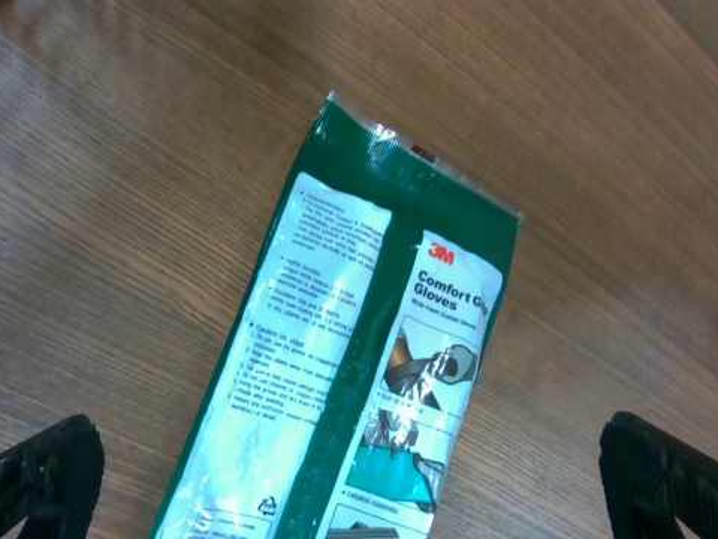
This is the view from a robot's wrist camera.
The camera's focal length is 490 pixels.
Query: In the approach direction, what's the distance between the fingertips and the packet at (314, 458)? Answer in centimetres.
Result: 9.0 centimetres
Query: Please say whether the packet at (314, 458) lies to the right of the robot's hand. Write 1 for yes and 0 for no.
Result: 0
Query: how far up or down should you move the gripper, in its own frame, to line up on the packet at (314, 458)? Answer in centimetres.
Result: 10.2 centimetres down
